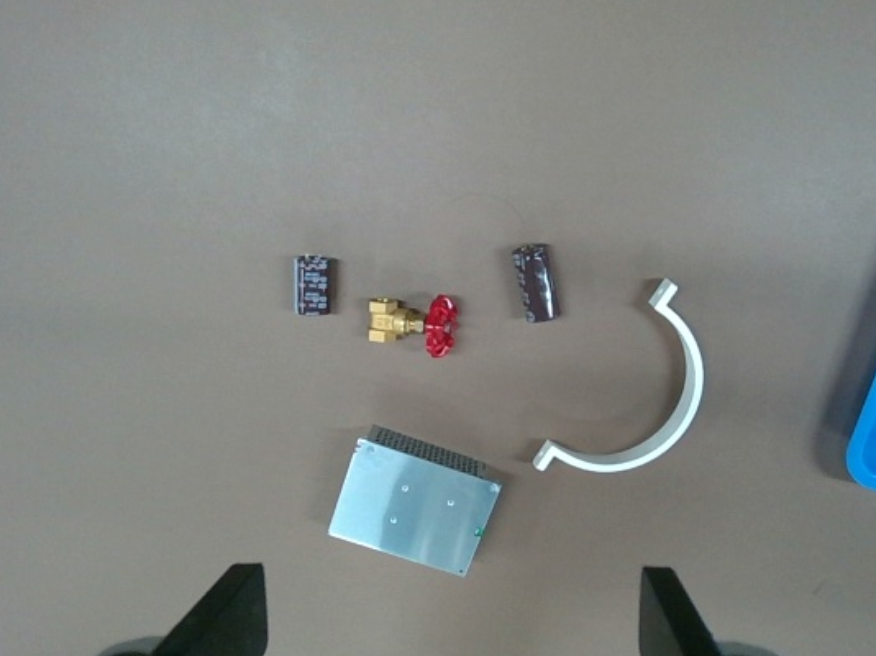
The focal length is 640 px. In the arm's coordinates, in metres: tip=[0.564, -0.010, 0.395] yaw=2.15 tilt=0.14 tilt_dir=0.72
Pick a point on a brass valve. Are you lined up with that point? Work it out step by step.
Brass valve: pixel (394, 322)
Where the gripper would land: (471, 330)
Error right in the image ≈ -0.063 m
Error up in the image ≈ 0.013 m
Image right, in the arm's axes = (cos(yaw), sin(yaw)) = (cos(2.15), sin(2.15)) = (-0.547, 0.837)
Image up, in the arm's axes = (-sin(yaw), cos(yaw)) = (-0.837, -0.547)
Move = error right × image right + error up × image up = -0.063 × (-0.547, 0.837) + 0.013 × (-0.837, -0.547) = (0.024, -0.060) m
Goal = tip + move = (0.564, -0.010) + (0.024, -0.060) = (0.588, -0.070) m
Length of the move = √(0.024² + (-0.060)²) = 0.065 m
Lined up (within 0.02 m)? 0.065 ≥ 0.02, so no
